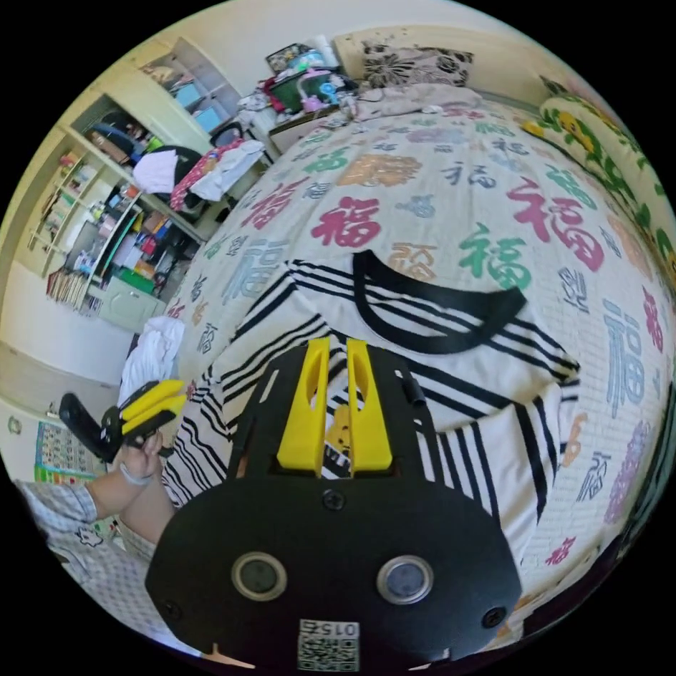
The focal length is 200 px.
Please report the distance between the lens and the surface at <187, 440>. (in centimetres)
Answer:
33.3 centimetres
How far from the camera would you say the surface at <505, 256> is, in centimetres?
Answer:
21.9 centimetres
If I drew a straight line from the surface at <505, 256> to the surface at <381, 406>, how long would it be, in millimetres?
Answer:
306 millimetres
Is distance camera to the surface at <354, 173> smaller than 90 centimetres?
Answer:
yes
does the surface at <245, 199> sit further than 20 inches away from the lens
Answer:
yes
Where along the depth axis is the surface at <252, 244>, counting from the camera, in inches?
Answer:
17.7 inches
